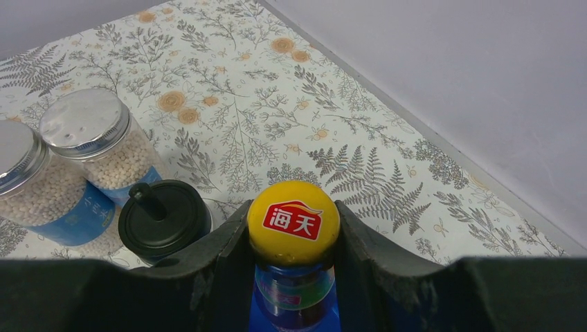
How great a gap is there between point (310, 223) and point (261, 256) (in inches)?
0.79

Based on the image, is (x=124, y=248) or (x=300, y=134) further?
(x=300, y=134)

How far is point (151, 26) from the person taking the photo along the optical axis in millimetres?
517

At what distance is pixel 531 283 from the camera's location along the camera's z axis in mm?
32

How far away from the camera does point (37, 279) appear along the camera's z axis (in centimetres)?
3.3

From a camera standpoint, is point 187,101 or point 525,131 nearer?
point 525,131

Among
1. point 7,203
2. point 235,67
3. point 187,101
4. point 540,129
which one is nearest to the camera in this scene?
point 7,203

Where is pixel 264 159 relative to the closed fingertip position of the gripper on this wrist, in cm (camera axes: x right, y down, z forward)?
(-3.9, -3.1, 22.6)

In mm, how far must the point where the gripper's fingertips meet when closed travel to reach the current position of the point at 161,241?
114

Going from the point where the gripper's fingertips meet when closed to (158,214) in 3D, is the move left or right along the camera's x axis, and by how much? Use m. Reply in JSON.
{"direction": "left", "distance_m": 0.095}

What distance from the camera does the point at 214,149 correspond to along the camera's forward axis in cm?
38.2

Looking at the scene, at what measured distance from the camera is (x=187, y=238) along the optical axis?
0.690ft

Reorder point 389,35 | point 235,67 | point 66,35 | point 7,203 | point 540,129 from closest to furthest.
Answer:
point 7,203 < point 540,129 < point 389,35 < point 235,67 < point 66,35

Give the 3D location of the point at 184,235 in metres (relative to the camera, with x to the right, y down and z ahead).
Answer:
(-0.079, 0.047, 0.210)

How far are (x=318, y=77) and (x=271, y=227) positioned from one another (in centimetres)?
39.0

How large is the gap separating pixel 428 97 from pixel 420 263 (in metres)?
0.379

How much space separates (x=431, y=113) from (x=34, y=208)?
43.5 cm

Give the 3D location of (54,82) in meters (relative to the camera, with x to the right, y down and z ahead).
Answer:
(-0.361, -0.129, 0.442)

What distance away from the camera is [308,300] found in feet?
0.392

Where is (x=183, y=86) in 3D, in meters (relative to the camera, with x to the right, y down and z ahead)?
(-0.167, -0.123, 0.442)

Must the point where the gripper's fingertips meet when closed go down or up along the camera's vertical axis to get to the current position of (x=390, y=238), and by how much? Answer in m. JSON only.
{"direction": "down", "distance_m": 0.057}

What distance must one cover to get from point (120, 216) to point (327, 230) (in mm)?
182

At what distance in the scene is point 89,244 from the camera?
11.04 inches

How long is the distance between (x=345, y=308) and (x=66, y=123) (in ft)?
0.737

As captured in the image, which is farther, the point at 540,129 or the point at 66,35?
the point at 66,35

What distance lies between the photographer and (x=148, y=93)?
17.04 inches

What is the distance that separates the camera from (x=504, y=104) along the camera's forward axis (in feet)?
1.052
